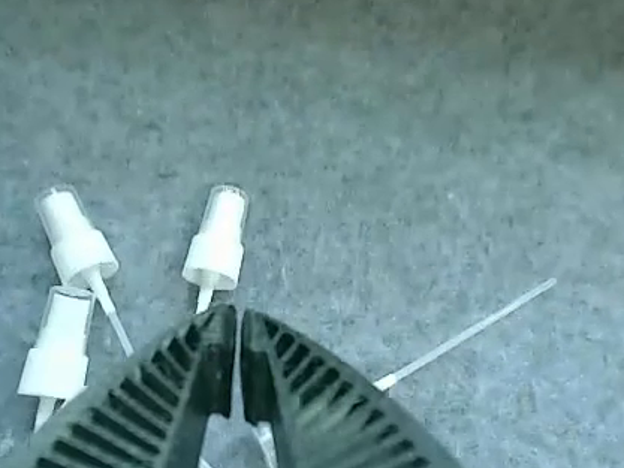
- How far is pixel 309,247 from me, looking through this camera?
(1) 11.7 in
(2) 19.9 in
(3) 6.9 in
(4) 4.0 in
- 1
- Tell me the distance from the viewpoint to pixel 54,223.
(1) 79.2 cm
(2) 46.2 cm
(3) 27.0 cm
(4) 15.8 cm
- 3
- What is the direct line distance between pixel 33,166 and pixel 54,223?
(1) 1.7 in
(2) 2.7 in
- 1
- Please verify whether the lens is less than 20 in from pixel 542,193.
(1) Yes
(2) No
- 1
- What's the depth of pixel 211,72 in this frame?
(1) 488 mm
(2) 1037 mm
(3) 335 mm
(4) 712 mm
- 3
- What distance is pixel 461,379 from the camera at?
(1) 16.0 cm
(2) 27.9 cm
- 2
